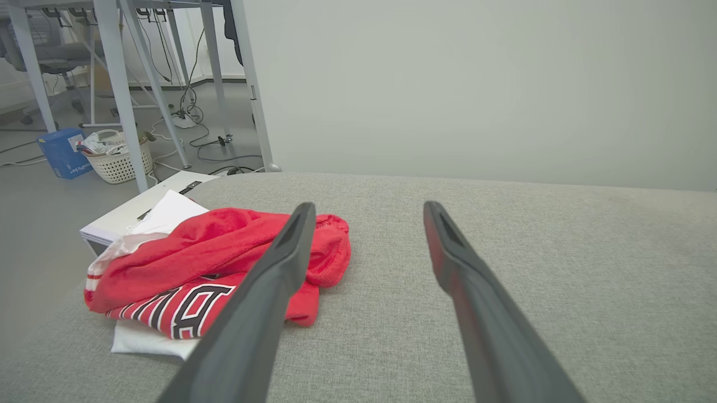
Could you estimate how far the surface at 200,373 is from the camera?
The camera is 5.1 centimeters from the surface at 200,373.
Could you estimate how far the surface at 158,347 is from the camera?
The camera is 20.0 centimeters from the surface at 158,347.
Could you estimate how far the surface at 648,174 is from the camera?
The camera is 61.0 centimeters from the surface at 648,174.
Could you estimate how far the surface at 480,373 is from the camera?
The camera is 5.8 centimeters from the surface at 480,373.
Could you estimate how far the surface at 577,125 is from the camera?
The camera is 57.9 centimeters from the surface at 577,125.
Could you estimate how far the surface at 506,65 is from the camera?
The camera is 54.0 centimeters from the surface at 506,65.
